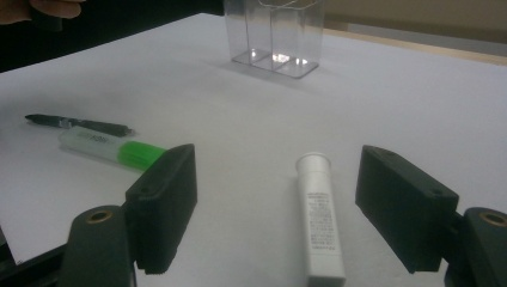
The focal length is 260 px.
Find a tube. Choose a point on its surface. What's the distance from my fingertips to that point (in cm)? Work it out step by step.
Where the fingertips would meet: at (273, 163), depth ≈ 11.2 cm
Tube: at (322, 218), depth ≈ 15.6 cm
Ahead = object depth - fingertip depth = 15.6 - 11.2 = 4.4 cm
Right of the fingertips ≈ 3.3 cm
Down from the fingertips ≈ 3.6 cm
Distance = √(ahead² + right² + down²) = √(4.4² + 3.3² + 3.6²) = 6.6 cm
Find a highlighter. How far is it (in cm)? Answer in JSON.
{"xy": [110, 146], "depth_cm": 23.7}
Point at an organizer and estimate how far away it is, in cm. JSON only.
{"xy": [274, 36], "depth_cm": 32.5}
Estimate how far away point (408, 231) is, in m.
0.073
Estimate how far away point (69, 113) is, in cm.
31.1
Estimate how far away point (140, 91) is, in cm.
34.4
